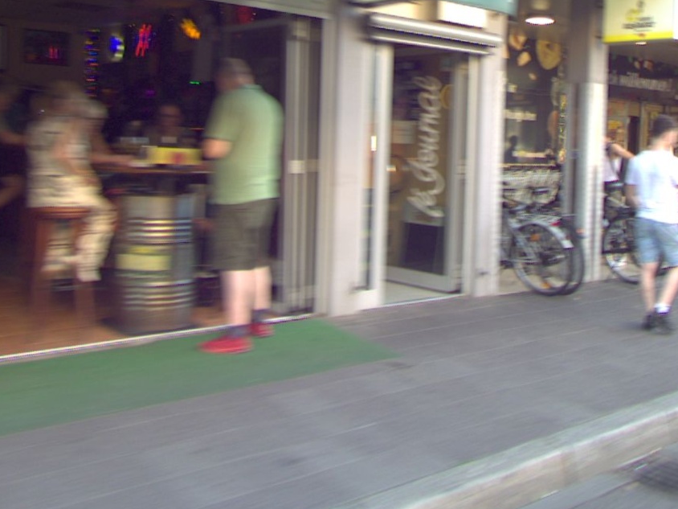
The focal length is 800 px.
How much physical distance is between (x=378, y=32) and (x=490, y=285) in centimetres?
254

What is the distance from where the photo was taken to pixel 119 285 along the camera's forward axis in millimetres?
5543

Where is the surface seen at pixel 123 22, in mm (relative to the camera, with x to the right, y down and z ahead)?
(-3218, -3315, 11680)

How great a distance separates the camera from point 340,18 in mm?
5945

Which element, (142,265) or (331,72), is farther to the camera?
(331,72)

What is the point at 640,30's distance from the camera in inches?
301

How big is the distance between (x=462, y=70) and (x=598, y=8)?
6.51ft

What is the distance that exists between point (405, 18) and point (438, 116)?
1.51 metres

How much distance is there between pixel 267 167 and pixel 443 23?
2.18m

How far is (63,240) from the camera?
18.0 ft

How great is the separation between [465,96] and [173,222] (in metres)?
3.03

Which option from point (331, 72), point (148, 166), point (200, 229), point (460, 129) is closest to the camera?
point (148, 166)

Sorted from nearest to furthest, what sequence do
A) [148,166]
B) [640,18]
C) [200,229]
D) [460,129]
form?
[148,166]
[200,229]
[460,129]
[640,18]

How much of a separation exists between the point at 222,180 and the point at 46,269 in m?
1.33

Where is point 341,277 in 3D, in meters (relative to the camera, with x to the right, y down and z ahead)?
(0.02, 0.17, 6.21)

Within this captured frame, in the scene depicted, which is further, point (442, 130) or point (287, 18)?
point (442, 130)

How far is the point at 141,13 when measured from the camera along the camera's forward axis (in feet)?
37.2

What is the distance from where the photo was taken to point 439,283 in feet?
24.3

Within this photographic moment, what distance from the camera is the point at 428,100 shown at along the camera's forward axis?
7.54 m

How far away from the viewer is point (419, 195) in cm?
753

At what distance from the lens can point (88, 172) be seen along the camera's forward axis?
5.24 meters

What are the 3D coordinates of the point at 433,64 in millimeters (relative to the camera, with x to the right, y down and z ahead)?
(902, -1745, 7490)

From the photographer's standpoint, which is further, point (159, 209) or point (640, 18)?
point (640, 18)
